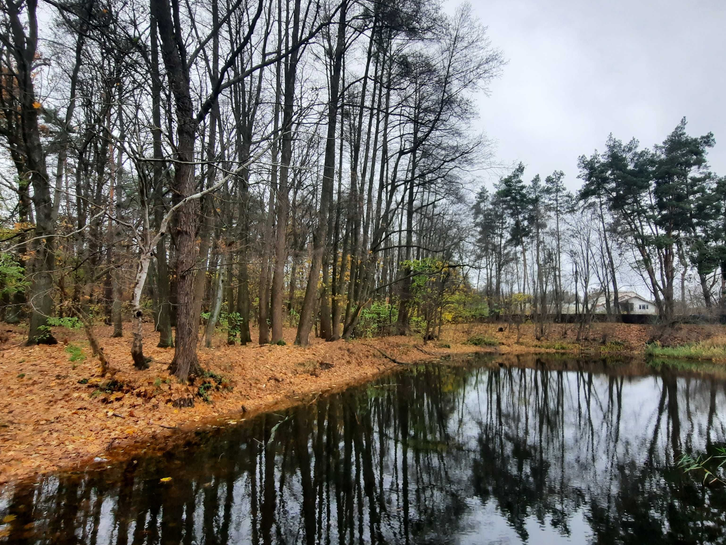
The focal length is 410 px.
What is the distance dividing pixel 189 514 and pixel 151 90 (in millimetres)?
10105

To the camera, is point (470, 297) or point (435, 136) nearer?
point (435, 136)

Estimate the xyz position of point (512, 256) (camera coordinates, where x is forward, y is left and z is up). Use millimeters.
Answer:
(33277, -12507, 1310)

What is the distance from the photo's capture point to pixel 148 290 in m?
20.0

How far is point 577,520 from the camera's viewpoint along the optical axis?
4.37 meters

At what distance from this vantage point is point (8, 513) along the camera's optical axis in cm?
421

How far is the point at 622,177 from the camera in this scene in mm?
27906

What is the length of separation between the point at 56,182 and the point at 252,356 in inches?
460

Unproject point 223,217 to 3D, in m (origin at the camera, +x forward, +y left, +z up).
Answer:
(14.60, 4.66, 1.82)

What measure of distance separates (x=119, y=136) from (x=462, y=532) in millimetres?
11096

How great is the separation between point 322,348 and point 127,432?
870 cm

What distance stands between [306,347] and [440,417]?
659 cm

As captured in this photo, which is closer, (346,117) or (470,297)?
(346,117)

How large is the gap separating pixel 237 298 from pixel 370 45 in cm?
1267

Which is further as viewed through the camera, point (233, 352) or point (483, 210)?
point (483, 210)

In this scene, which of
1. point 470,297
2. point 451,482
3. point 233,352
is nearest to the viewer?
point 451,482

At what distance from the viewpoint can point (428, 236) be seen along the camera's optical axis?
87.3 feet

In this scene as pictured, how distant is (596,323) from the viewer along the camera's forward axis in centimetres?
2879

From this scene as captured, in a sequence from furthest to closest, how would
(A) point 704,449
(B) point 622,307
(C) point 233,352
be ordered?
(B) point 622,307 → (C) point 233,352 → (A) point 704,449

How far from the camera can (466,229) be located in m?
22.9

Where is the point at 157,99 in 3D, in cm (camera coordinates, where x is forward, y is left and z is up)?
(1054, 483, 409)

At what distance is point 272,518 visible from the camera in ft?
13.8

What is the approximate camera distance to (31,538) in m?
3.73
